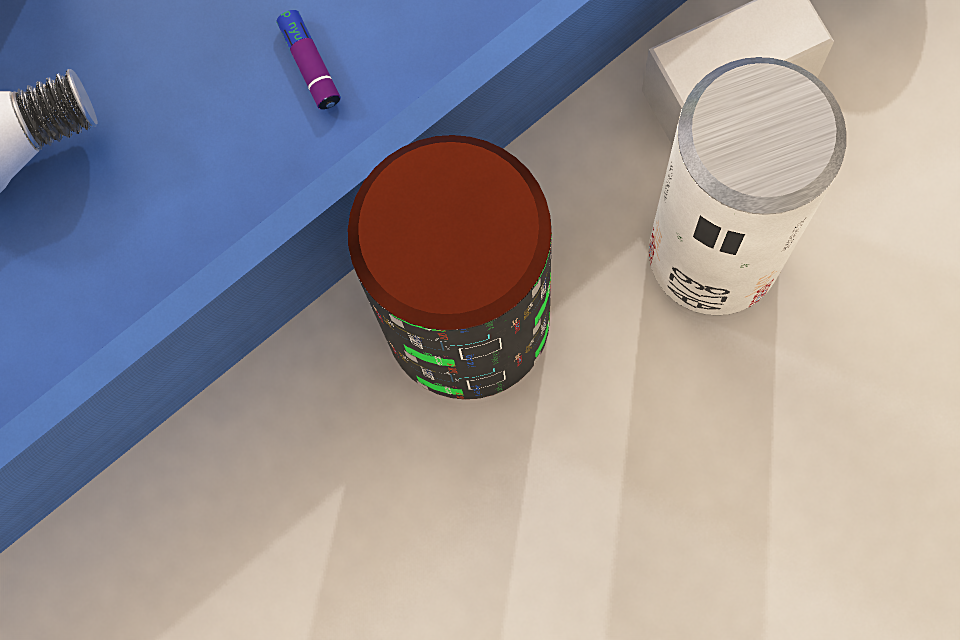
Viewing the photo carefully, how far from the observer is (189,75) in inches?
23.49

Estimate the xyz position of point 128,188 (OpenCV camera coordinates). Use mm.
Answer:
(-146, -55, 585)

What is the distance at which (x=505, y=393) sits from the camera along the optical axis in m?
0.559

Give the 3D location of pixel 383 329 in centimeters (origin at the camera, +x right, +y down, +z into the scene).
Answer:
(-3.5, 0.3, 50.2)

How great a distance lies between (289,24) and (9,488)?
0.222 metres

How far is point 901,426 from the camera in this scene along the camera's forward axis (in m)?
0.549

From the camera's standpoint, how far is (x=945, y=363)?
0.555 metres

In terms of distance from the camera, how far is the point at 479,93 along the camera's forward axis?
1.694ft

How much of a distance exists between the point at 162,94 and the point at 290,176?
0.067 m

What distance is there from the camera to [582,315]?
0.566 m

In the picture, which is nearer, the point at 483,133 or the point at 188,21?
the point at 483,133

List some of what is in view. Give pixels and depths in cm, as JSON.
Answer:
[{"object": "can", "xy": [743, 182], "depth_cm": 43.6}]

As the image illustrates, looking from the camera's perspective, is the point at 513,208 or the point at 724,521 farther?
the point at 724,521

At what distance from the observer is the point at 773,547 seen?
0.540 metres

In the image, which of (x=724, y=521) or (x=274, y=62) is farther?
(x=274, y=62)

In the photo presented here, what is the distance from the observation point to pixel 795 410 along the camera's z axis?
553 millimetres

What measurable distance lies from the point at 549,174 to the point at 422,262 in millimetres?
149

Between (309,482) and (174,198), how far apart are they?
0.434 feet
